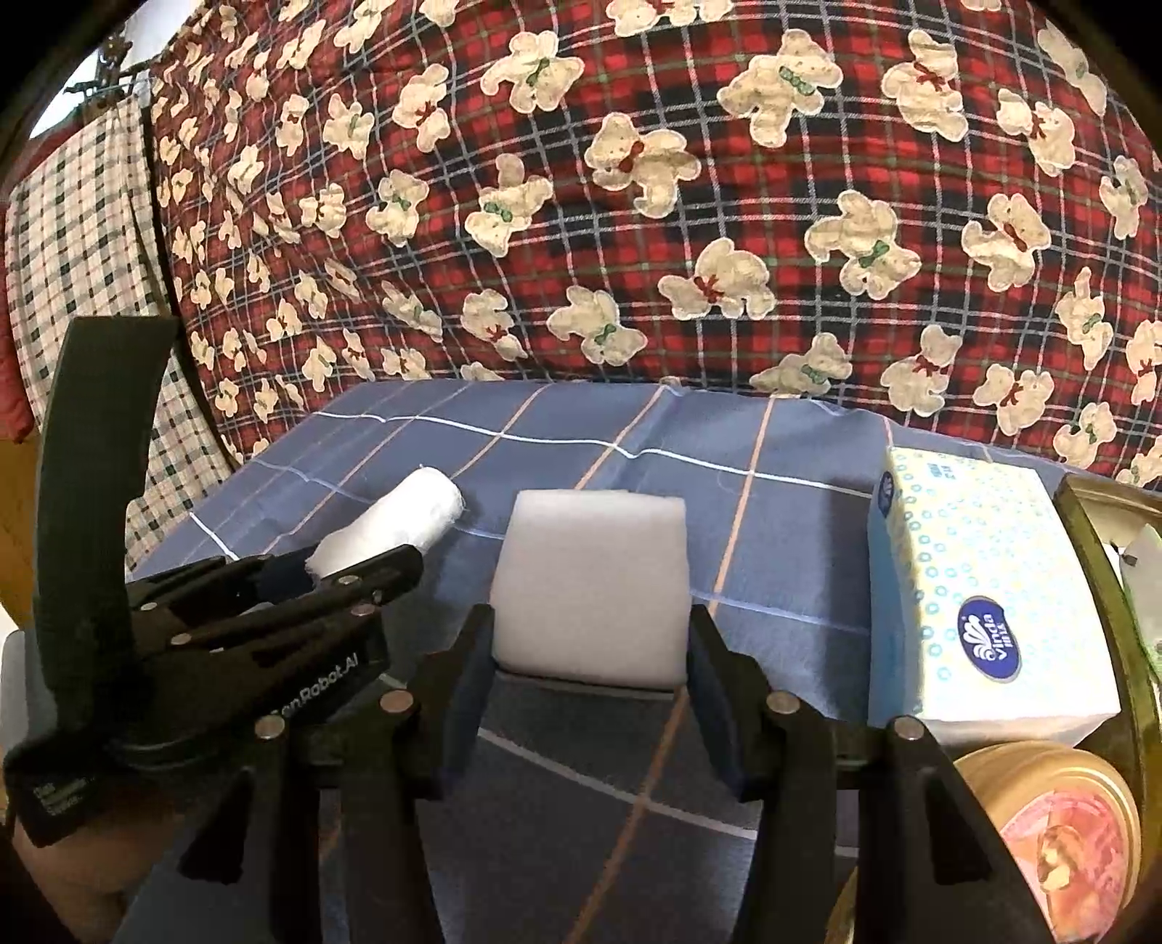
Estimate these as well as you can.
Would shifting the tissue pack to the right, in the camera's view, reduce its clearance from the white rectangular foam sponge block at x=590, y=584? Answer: no
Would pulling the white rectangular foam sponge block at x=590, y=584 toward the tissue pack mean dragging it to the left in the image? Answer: no
